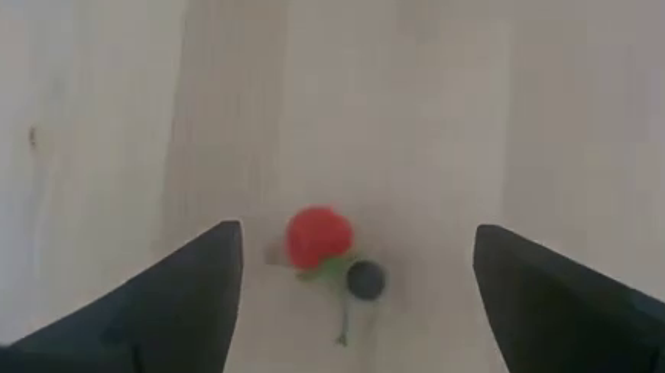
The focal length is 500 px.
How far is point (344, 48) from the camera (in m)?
0.22
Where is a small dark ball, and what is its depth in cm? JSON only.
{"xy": [367, 274], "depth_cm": 20.3}
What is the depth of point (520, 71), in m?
0.21
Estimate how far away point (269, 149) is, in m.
0.22
